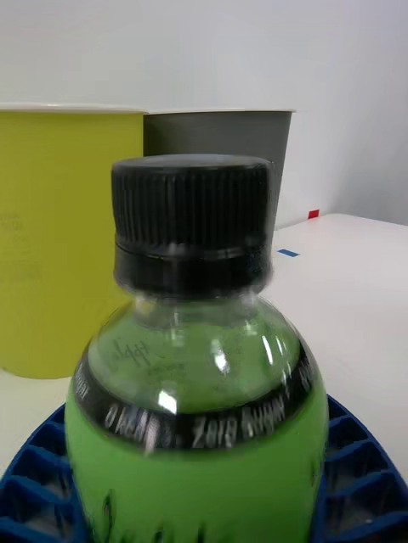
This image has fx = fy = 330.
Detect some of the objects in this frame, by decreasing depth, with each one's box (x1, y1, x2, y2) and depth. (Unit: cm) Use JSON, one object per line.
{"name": "red tape piece", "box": [308, 210, 320, 219], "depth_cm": 79.3}
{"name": "blue tape piece", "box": [277, 249, 299, 257], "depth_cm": 60.4}
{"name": "gray cup", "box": [144, 110, 292, 226], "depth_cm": 34.5}
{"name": "yellow cup", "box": [0, 106, 143, 378], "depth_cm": 27.3}

